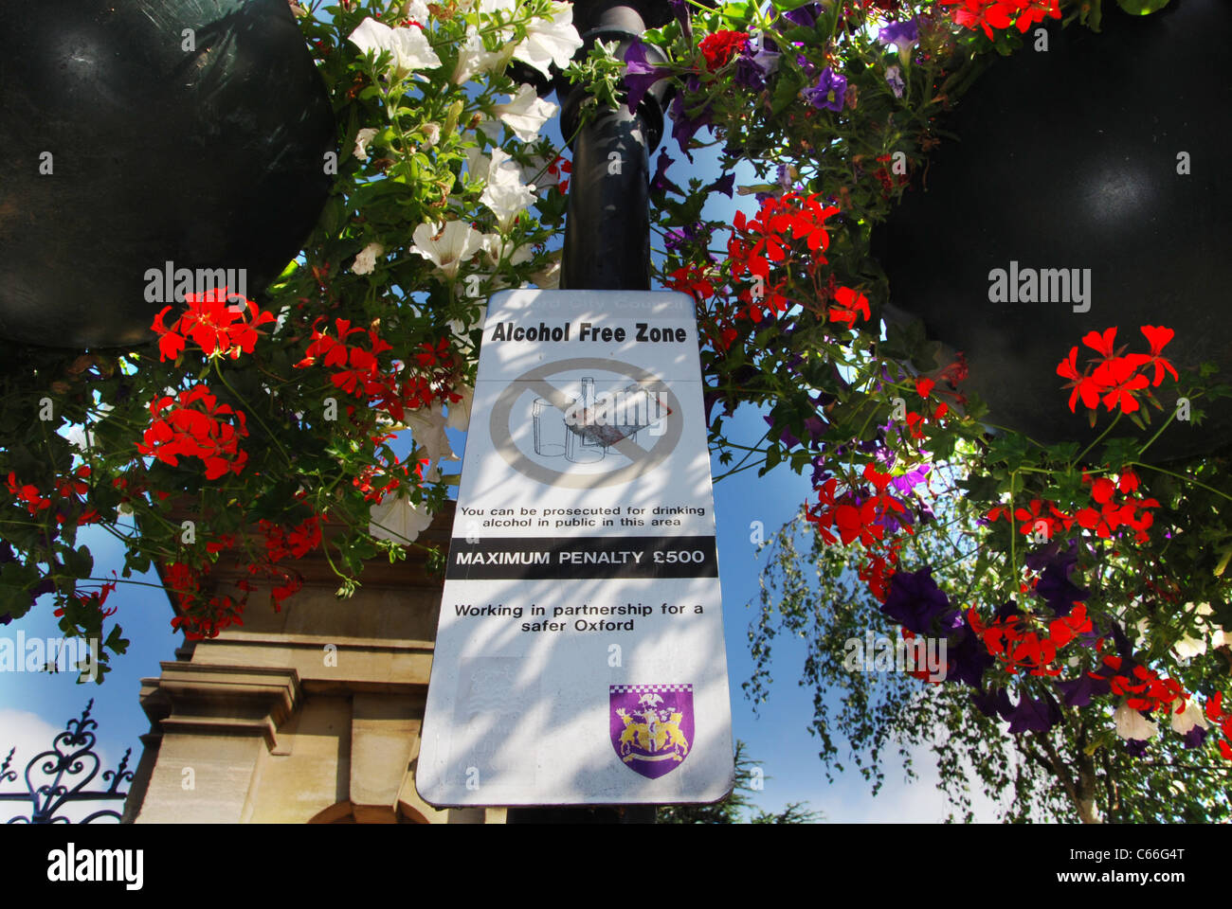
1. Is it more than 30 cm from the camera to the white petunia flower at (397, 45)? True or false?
True.
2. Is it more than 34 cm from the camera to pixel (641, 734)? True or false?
True.
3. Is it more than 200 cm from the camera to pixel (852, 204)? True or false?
False.
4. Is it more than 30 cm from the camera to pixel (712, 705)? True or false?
True.
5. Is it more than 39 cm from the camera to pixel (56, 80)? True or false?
True.
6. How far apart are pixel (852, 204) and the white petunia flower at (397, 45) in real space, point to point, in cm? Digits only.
40.3
